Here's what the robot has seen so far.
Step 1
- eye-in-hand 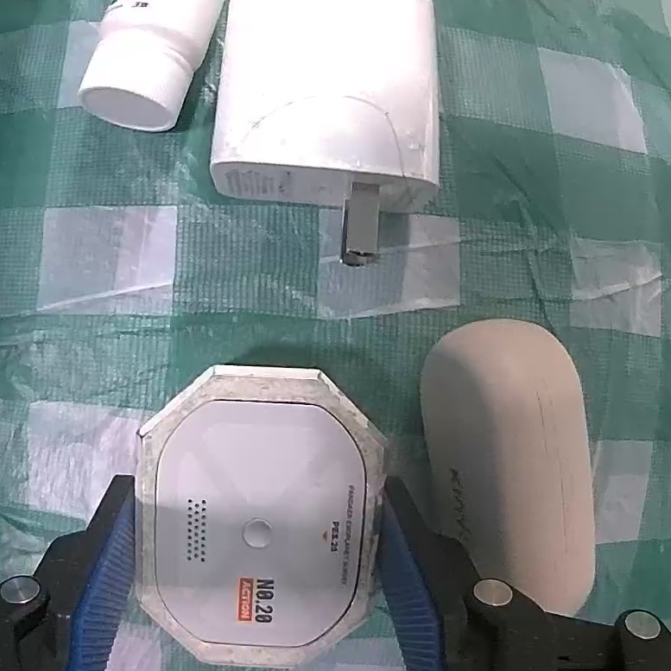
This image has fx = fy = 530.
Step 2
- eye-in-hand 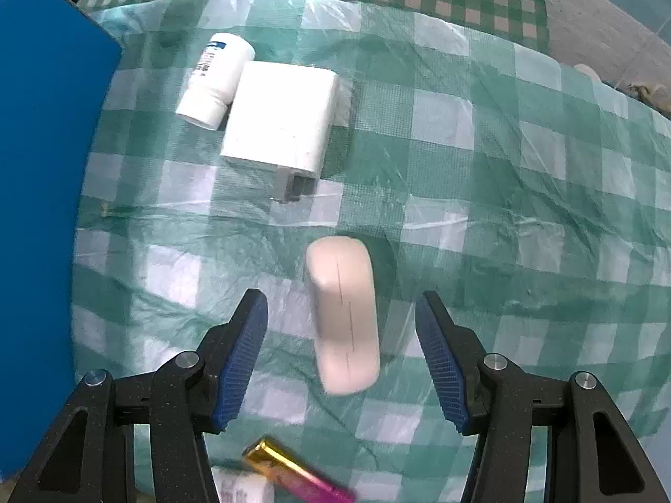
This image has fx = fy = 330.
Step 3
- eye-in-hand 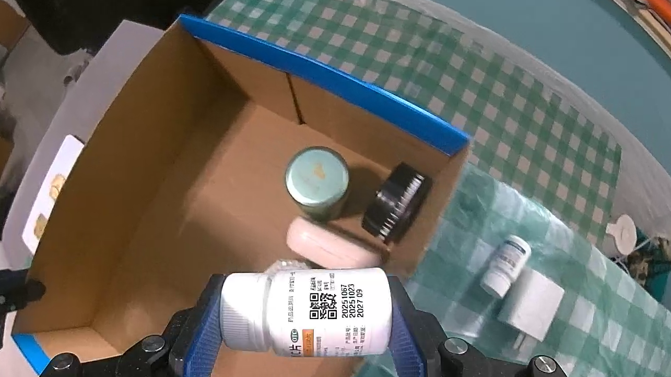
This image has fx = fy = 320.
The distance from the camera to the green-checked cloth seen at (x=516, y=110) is 0.59m.
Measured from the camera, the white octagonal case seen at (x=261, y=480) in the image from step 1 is 0.10m away.
